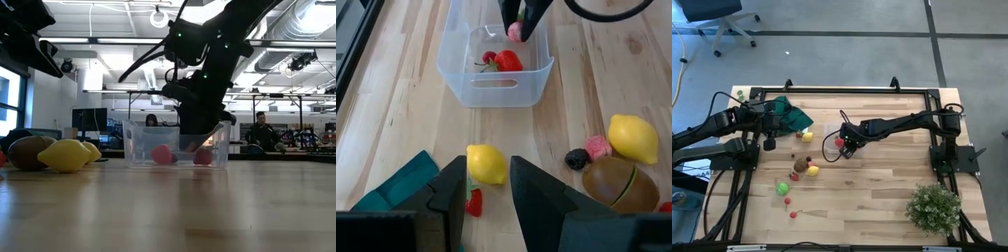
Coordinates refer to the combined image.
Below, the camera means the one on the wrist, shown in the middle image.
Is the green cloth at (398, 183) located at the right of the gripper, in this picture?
nope
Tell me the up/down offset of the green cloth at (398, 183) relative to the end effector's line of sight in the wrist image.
down 4.5 in
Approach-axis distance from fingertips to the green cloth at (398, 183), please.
around 6.2 in
